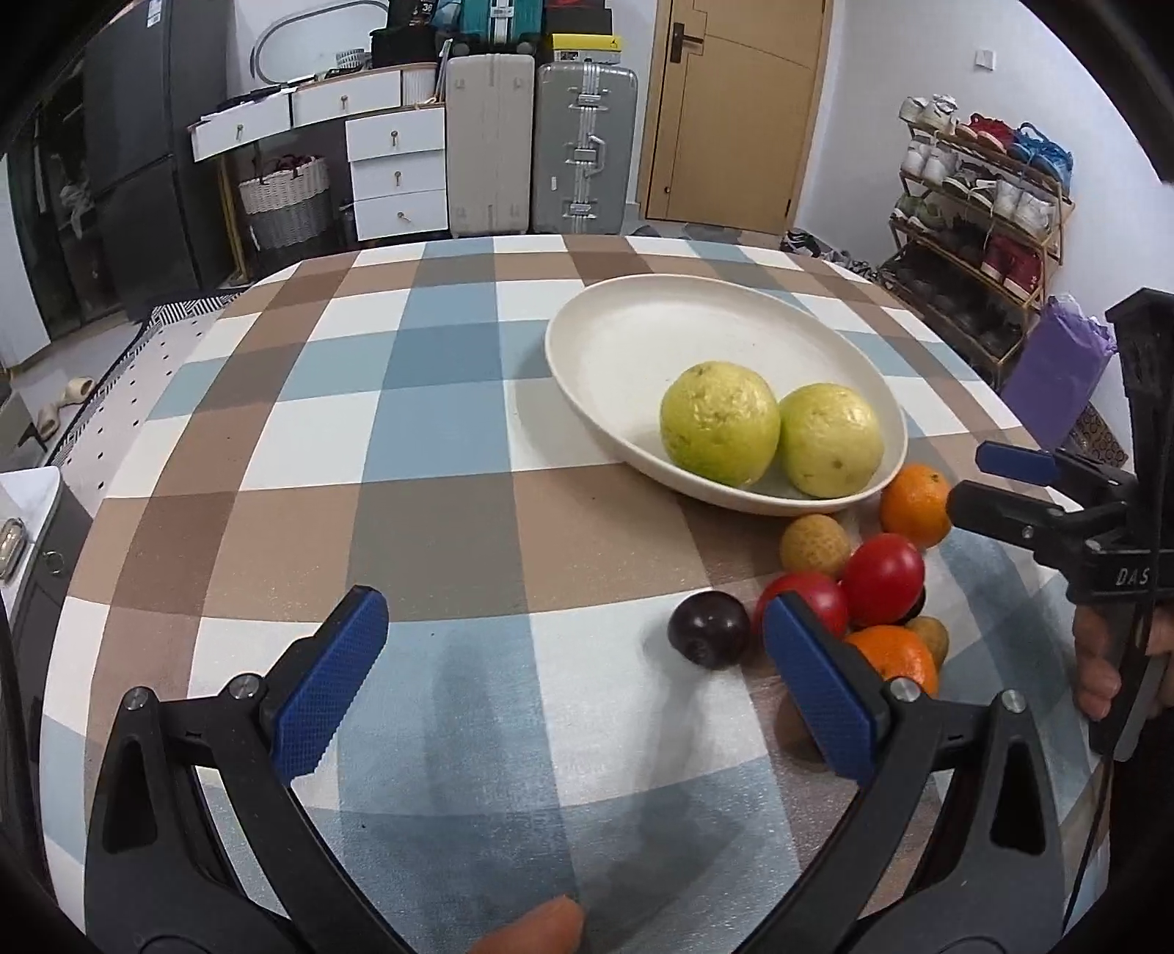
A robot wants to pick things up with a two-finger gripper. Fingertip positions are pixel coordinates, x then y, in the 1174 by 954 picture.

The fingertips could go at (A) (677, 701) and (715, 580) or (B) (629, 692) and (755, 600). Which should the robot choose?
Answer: A

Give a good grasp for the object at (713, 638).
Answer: [[691, 716], [712, 571]]

